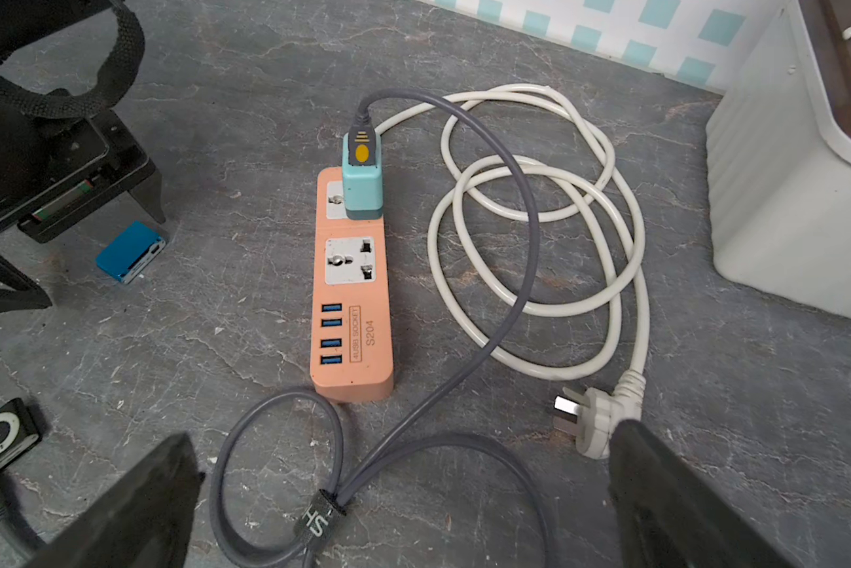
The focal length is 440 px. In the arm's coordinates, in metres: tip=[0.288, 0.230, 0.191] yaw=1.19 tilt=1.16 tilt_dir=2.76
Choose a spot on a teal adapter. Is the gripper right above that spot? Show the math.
Teal adapter: pixel (362, 141)
Where the gripper would land: (395, 553)
Offset right in the picture ≈ -0.021 m
Offset up in the picture ≈ 0.181 m
Picture right, in the arm's axes = (cos(yaw), sin(yaw)) = (cos(1.19), sin(1.19)) = (0.372, 0.928)
Picture up, in the arm's axes = (-sin(yaw), cos(yaw)) = (-0.928, 0.372)
Move = offset right · picture right + offset up · picture up = -0.021 · (0.372, 0.928) + 0.181 · (-0.928, 0.372) = (-0.176, 0.048) m
Goal = tip + move = (0.288, 0.230) + (-0.176, 0.048) = (0.112, 0.278) m
Distance to move = √((-0.176)² + 0.048²) = 0.182 m
Lined up (within 0.02 m)? 0.182 ≥ 0.02, so no
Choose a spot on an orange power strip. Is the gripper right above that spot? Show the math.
Orange power strip: pixel (349, 357)
Where the gripper would land: (395, 553)
Offset right in the picture ≈ -0.028 m
Offset up in the picture ≈ 0.086 m
Picture right, in the arm's axes = (cos(yaw), sin(yaw)) = (cos(1.19), sin(1.19)) = (0.372, 0.928)
Picture up, in the arm's axes = (-sin(yaw), cos(yaw)) = (-0.928, 0.372)
Move = offset right · picture right + offset up · picture up = -0.028 · (0.372, 0.928) + 0.086 · (-0.928, 0.372) = (-0.090, 0.006) m
Goal = tip + move = (0.288, 0.230) + (-0.090, 0.006) = (0.198, 0.236) m
Distance to move = √((-0.090)² + 0.006²) = 0.090 m
Lined up (within 0.02 m)? 0.090 ≥ 0.02, so no
